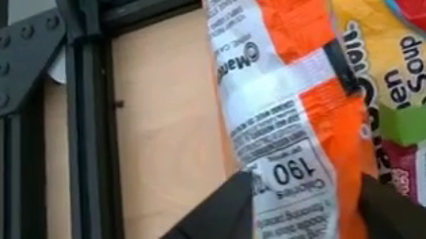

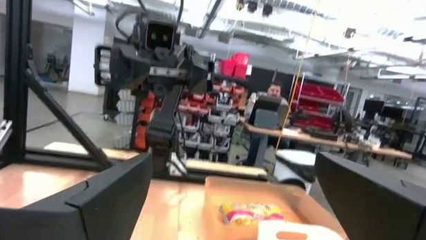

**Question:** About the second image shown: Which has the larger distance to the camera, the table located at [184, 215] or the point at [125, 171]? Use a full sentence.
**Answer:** Between the table located at [184, 215] and the point at [125, 171], the one lying at greater depth is the table located at [184, 215].

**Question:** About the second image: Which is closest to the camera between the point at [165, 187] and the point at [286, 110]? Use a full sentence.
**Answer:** Depth-wise, of the point at [165, 187] and the point at [286, 110], the nearer is the point at [165, 187].

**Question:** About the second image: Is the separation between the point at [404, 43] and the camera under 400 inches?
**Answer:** yes

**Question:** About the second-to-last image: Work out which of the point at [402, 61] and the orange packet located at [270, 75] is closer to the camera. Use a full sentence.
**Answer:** In the depth comparison of the point at [402, 61] and the orange packet located at [270, 75], the closer one is the orange packet located at [270, 75].

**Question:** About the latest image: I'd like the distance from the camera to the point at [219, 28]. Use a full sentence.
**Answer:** From where the picture was taken, the point at [219, 28] is about 178.3 inches away.

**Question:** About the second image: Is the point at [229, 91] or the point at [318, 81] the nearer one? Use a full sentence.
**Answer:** Measured from the camera, the closer of the point at [229, 91] and the point at [318, 81] is the point at [229, 91].

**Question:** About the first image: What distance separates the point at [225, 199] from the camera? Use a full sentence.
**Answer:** From the lens, the point at [225, 199] is about 3.5 inches away.

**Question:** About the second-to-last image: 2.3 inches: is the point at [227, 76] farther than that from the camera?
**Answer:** yes

